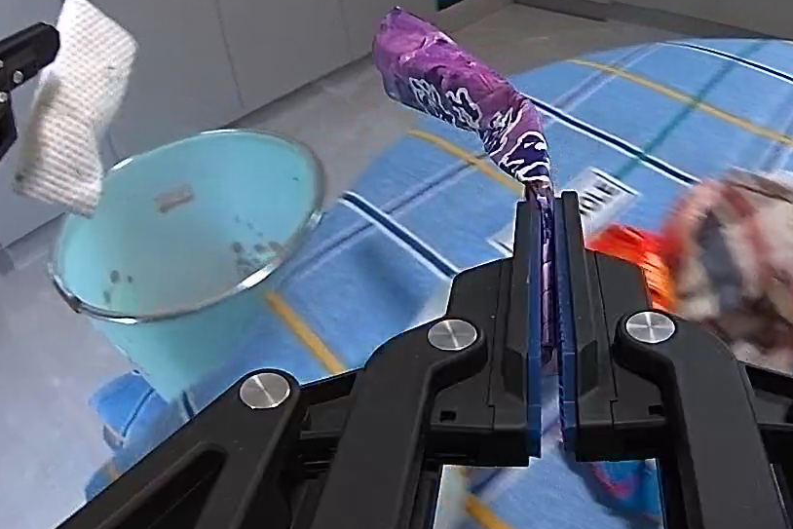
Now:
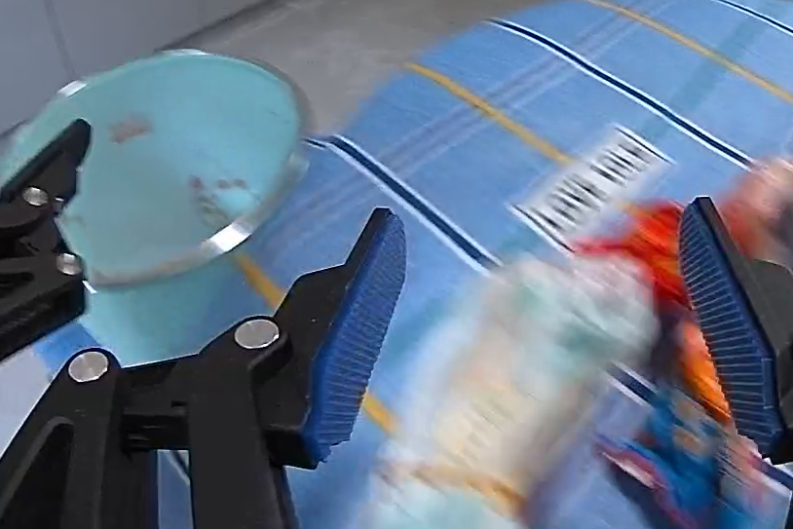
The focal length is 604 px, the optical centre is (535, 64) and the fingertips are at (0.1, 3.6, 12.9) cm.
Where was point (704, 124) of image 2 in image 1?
[670, 159]
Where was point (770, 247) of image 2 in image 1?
[693, 253]
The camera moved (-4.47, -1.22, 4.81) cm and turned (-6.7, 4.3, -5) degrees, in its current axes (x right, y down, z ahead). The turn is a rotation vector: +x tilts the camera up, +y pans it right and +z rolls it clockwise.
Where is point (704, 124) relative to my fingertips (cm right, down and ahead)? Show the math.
In image 1: (670, 159)
Lens distortion: small
With the camera's turn undone = (670, 159) rotated by (6.7, -4.3, 5) degrees = (616, 96)
Disparity in x = 616 − 704 = -88 px
Pixels from centre = 616 − 535 = 81 px
Depth = (focal length × move right − pixels from centre × move ahead) / disparity = (604 × (-4.47) − 81 × 4.81) / (-88) = (-2699.88 − 389.61) / (-88) = -3089.49 / (-88) = 35.1 cm
Right of the camera ≈ 10.1 cm
Down from the camera ≈ 3.6 cm
Offset = (right, down, depth) − fingertips = (10.1, 3.6, 35.1) − (0.1, 3.6, 12.9) = (10.0, 0.0, 22.2) cm
Between the fingers? no
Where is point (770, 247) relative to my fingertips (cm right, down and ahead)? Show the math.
In image 1: (693, 253)
Lens distortion: too large to triangulate
Depth ≈ 19.9 cm
Right of the camera ≈ 8.5 cm
Down from the camera ≈ 6.6 cm
Offset = (right, down, depth) − fingertips = (8.5, 6.6, 19.9) − (0.1, 3.6, 12.9) = (8.4, 3.0, 7.0) cm
Between the fingers? no
